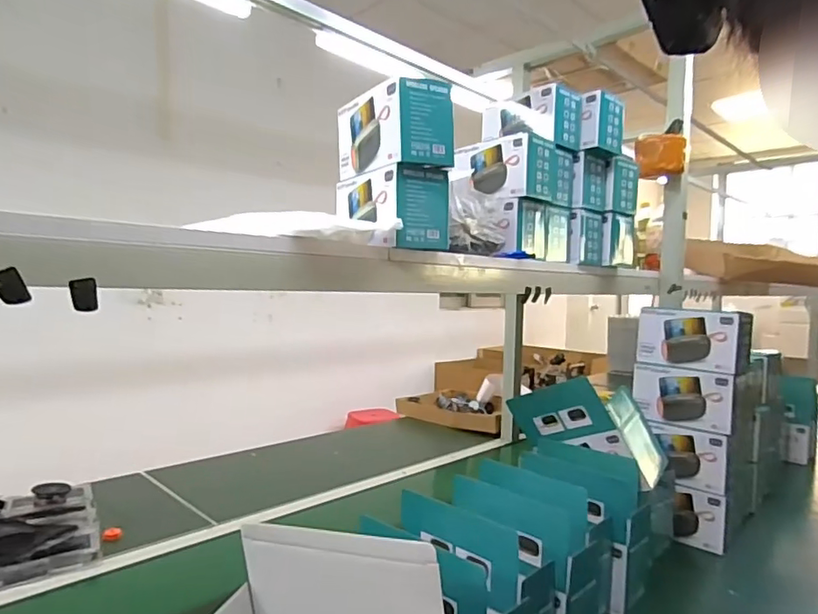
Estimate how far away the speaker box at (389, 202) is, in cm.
75.5
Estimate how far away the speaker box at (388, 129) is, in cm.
74.5
